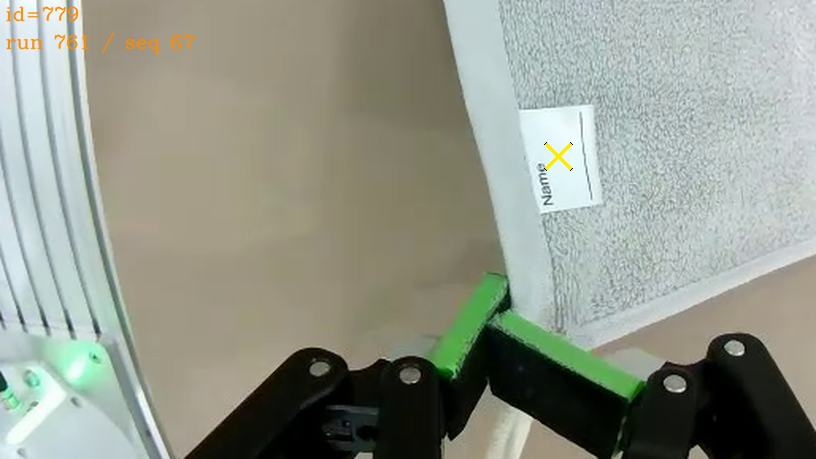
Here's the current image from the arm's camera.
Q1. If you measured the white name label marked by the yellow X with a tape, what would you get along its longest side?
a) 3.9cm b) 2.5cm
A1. a

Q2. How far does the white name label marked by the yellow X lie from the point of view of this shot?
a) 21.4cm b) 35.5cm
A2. a

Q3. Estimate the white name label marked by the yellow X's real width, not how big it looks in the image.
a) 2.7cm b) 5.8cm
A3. a

